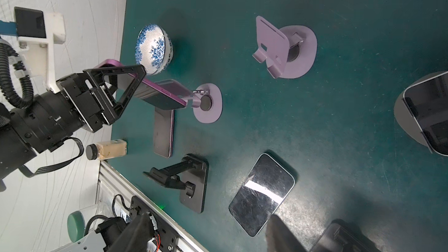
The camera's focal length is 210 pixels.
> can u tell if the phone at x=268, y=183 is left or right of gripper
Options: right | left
right
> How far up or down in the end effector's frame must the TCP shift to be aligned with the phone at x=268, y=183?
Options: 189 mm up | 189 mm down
189 mm down
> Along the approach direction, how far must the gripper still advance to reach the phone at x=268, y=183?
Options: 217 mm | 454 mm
217 mm
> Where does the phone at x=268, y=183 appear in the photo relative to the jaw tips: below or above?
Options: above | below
above
